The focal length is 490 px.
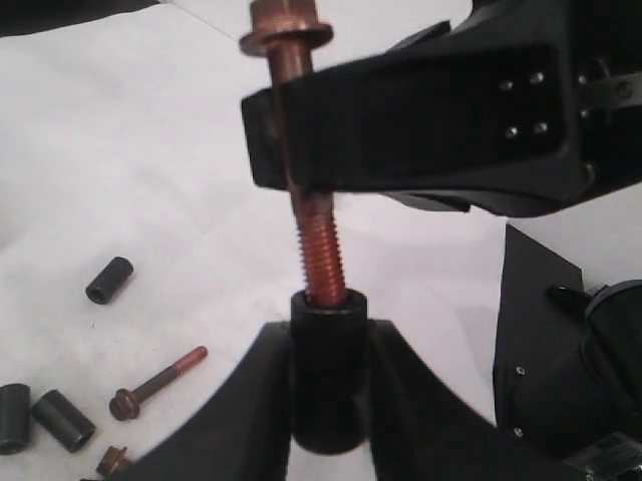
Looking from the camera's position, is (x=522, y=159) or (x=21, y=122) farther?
(x=21, y=122)

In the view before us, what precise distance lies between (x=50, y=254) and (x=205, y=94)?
11.55 inches

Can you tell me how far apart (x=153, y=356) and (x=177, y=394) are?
31mm

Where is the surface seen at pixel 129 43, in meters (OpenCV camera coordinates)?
(-0.229, -0.210, 0.596)

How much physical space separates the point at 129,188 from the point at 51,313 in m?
0.138

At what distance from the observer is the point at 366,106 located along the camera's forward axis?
0.324ft

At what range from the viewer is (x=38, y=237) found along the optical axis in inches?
14.33

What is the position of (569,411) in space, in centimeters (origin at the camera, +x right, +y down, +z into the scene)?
(21.0, 16.3, 42.5)

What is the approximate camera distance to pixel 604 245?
0.682 metres

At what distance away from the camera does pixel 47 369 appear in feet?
0.996

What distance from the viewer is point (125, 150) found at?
465mm

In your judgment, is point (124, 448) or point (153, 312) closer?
point (124, 448)

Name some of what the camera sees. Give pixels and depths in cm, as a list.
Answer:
- copper-coloured bolt (318, 252): 10.5 cm
- black sleeve (327, 351): 10.3 cm

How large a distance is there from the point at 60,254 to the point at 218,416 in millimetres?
334

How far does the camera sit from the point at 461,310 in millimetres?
511

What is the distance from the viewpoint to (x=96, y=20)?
60.1cm

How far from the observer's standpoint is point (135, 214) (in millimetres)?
417

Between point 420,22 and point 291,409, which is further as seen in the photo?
point 420,22
